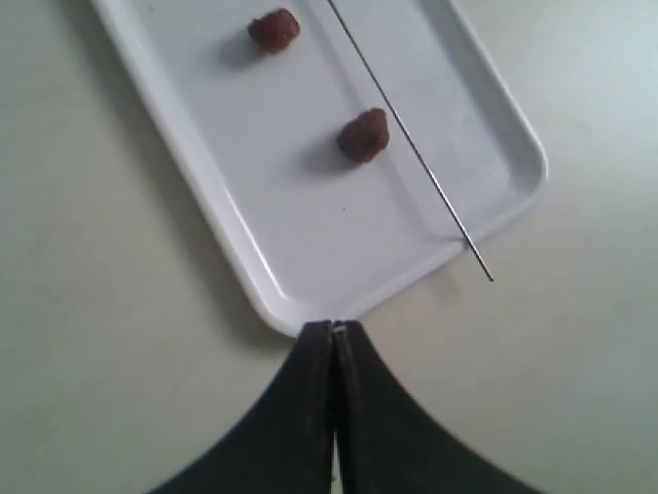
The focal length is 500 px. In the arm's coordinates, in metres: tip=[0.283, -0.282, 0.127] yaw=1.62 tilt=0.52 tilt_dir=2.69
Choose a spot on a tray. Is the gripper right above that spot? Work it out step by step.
Tray: at (323, 236)
Going straight down, the gripper lands at: (257, 314)
Error right in the image ≈ 0.035 m
Error up in the image ≈ 0.039 m
Image right, in the arm's axes = (cos(yaw), sin(yaw)) = (cos(1.62), sin(1.62)) = (-0.049, 0.999)
Image up, in the arm's axes = (-sin(yaw), cos(yaw)) = (-0.999, -0.049)
Move = error right × image right + error up × image up = 0.035 × (-0.049, 0.999) + 0.039 × (-0.999, -0.049) = (-0.041, 0.033) m
Goal = tip + move = (0.283, -0.282) + (-0.041, 0.033) = (0.242, -0.249) m
Distance to move = √((-0.041)² + 0.033²) = 0.053 m
Lined up (within 0.02 m)? 0.053 ≥ 0.02, so no
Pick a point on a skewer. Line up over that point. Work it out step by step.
Skewer: at (343, 25)
Going straight down, the gripper lands at: (257, 314)
Error right in the image ≈ 0.049 m
Error up in the image ≈ 0.161 m
Image right, in the arm's axes = (cos(yaw), sin(yaw)) = (cos(1.62), sin(1.62)) = (-0.049, 0.999)
Image up, in the arm's axes = (-sin(yaw), cos(yaw)) = (-0.999, -0.049)
Move = error right × image right + error up × image up = 0.049 × (-0.049, 0.999) + 0.161 × (-0.999, -0.049) = (-0.163, 0.041) m
Goal = tip + move = (0.283, -0.282) + (-0.163, 0.041) = (0.120, -0.241) m
Distance to move = √((-0.163)² + 0.041²) = 0.168 m
Lined up before the move (within 0.02 m)? 0.168 ≥ 0.02, so no
